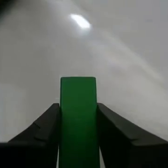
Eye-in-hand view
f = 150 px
what depth is the point at [114, 160] at
[A] 5.0 inches [B] 3.1 inches
=> [B] 3.1 inches
Identify the one closer to the camera: the green block near [78, 116] or the point at [118, 69].
[A] the green block near [78, 116] [B] the point at [118, 69]
=> [A] the green block near [78, 116]
the depth at the point at [47, 113]?
[A] 2.2 inches [B] 3.2 inches
=> [B] 3.2 inches
How far back is the point at [48, 76] relative to the point at [56, 151], as seen by the camera?
[A] 3.7 inches [B] 5.3 inches [C] 7.5 inches [D] 2.6 inches
=> [B] 5.3 inches
What depth would a depth sensor at the camera report for the point at [59, 134]?
[A] 3.2 inches [B] 5.0 inches
=> [A] 3.2 inches
please estimate depth for the point at [92, 74]
[A] 7.1 inches [B] 3.4 inches [C] 0.8 inches [D] 1.6 inches
=> [A] 7.1 inches
Now find how far the point at [48, 76] is from the green block near [78, 116].
[A] 7.3 inches [B] 2.3 inches [C] 3.4 inches [D] 5.0 inches
=> [D] 5.0 inches
